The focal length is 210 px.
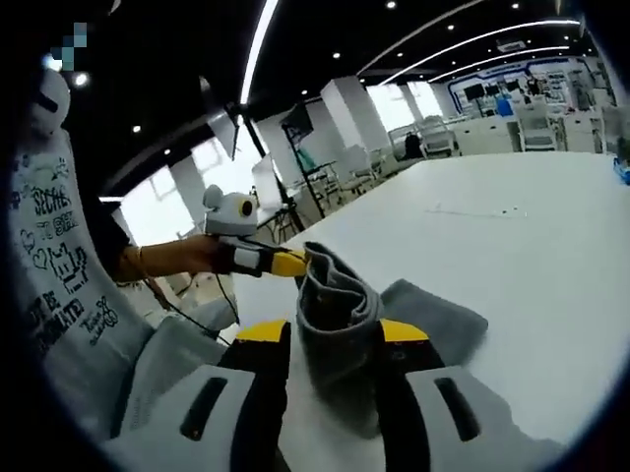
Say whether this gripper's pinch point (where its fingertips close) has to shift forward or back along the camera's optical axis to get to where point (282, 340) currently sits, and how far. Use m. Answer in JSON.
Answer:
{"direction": "back", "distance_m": 0.045}

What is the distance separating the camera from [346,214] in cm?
84.9

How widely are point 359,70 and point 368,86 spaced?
1011mm

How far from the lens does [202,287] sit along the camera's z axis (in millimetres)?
3317

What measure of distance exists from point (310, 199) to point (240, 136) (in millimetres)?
3240

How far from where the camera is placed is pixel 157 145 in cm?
296.4

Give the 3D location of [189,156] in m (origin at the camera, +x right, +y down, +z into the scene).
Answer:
(-3.221, -1.727, 3.931)

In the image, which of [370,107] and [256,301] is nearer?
[256,301]

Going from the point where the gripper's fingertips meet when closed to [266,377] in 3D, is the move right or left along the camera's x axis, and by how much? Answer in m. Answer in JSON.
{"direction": "left", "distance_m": 0.033}

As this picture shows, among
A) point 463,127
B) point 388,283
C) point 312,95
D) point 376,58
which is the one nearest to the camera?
point 388,283

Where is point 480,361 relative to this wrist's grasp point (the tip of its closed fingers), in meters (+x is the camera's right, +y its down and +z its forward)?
(0.165, 0.095, 0.024)

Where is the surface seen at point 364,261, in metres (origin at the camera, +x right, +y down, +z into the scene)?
(0.089, 0.072, 0.474)

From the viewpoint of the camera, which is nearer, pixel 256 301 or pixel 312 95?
pixel 256 301

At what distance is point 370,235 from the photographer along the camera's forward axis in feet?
1.899

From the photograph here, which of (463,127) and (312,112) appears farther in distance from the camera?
(312,112)

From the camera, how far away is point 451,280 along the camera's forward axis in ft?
0.956

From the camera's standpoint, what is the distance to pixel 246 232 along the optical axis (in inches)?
12.12

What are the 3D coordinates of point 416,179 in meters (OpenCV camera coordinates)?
(0.413, -0.230, 0.868)

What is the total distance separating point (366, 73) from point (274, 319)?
5.910m

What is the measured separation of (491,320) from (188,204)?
5211 mm

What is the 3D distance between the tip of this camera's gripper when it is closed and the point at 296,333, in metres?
0.261

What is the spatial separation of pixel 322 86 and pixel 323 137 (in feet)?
4.498

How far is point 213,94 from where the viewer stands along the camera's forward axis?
62.9 cm

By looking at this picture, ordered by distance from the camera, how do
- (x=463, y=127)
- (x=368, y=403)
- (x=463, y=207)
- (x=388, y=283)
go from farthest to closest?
(x=463, y=127) > (x=463, y=207) > (x=388, y=283) > (x=368, y=403)

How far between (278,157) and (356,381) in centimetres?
509.5

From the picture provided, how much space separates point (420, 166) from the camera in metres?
1.050

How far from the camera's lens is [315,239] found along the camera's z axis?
0.740m
